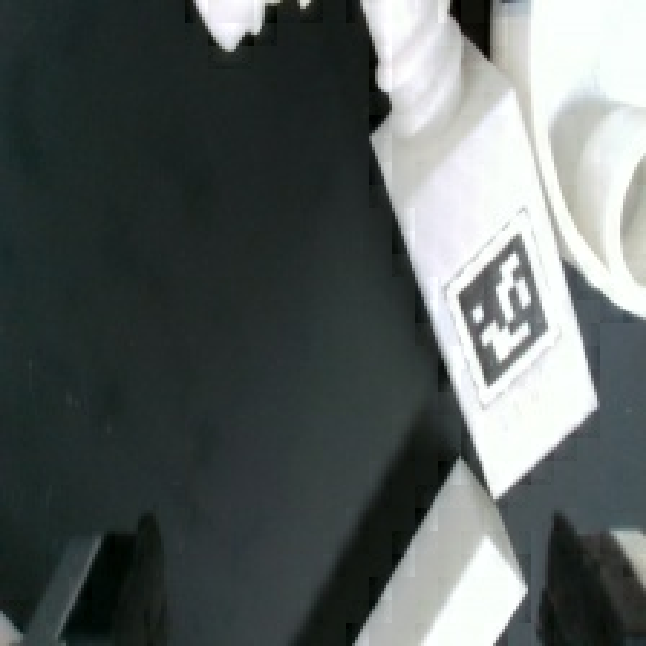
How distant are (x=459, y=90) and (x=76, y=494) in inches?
6.42

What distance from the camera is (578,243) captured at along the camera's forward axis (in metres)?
0.13

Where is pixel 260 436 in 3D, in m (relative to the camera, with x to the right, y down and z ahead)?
(-0.026, 0.026, 0.176)

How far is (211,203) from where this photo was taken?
0.16 metres

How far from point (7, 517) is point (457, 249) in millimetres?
180

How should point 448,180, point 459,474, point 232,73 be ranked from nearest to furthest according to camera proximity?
1. point 448,180
2. point 232,73
3. point 459,474

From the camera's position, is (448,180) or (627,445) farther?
(627,445)

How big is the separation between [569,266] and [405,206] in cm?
7.7

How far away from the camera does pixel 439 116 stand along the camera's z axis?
0.420 feet

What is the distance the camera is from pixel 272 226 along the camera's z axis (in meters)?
0.16

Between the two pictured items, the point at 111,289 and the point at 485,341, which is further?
the point at 111,289

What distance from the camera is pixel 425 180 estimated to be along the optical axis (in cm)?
12.6

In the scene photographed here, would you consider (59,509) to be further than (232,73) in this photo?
Yes

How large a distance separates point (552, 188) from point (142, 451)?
151 mm

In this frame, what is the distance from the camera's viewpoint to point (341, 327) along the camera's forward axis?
168 mm

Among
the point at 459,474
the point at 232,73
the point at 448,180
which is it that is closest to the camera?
the point at 448,180

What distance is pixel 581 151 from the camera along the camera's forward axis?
5.81 inches

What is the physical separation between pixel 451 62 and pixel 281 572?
0.13 m

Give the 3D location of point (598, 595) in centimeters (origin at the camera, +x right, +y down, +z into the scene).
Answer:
(4.0, 2.3, 6.7)

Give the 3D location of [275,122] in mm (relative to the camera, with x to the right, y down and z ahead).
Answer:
(-18, -37, 154)

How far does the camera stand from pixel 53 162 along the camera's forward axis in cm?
15.5

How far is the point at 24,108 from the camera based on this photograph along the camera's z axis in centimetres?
15.2

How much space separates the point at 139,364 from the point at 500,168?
12.9cm
